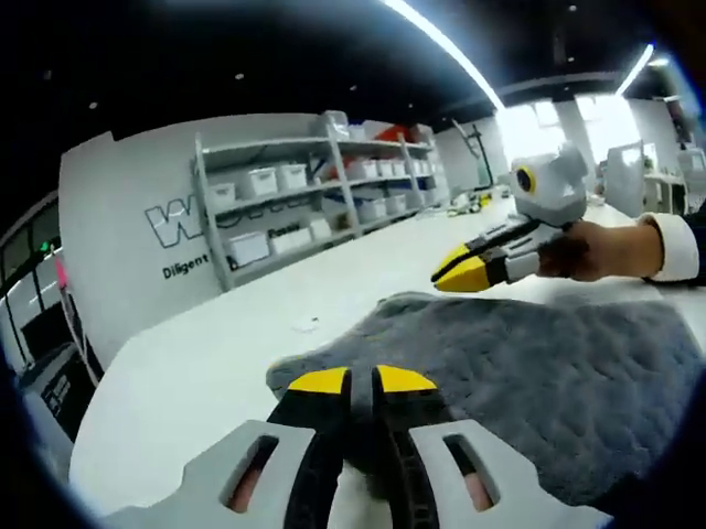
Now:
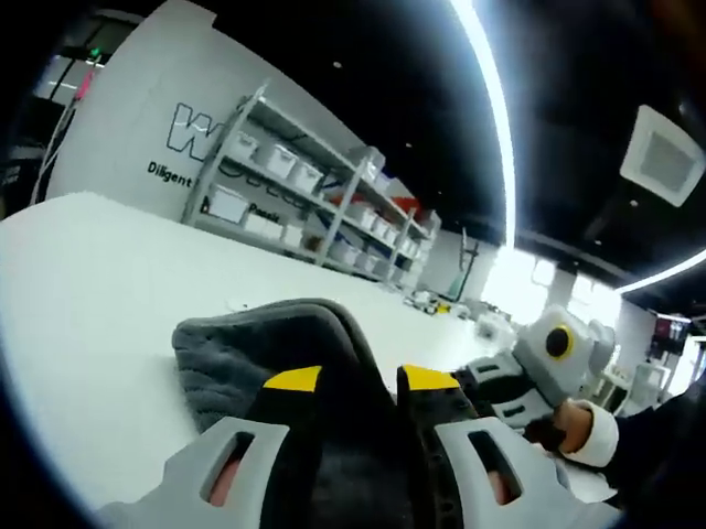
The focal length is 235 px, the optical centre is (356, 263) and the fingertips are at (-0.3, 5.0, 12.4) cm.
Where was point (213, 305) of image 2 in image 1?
[286, 336]
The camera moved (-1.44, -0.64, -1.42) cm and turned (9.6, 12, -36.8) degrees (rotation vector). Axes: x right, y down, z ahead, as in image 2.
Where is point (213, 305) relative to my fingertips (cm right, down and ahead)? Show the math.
Same point in image 1: (286, 336)
Lens distortion: too large to triangulate
Depth ~ 26.1 cm
Right of the camera ~ -18.7 cm
Down from the camera ~ 5.5 cm
From the fingertips = (right, down, depth) - fingertips = (-18.7, 5.5, 26.1) - (-0.3, 5.0, 12.4) = (-18.4, 0.5, 13.7) cm
Between the fingers? no
